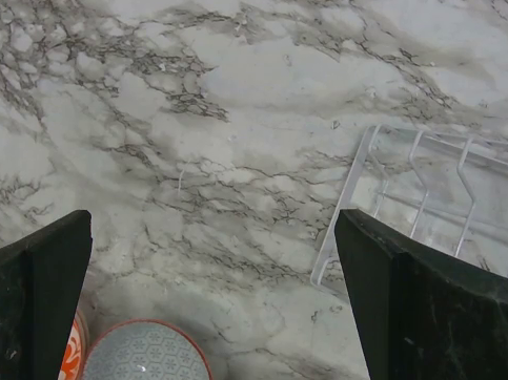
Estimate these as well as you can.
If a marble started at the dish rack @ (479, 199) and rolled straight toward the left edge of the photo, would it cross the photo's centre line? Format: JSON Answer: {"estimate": "yes"}
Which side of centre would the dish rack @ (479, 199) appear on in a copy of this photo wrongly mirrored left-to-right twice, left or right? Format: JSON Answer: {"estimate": "right"}
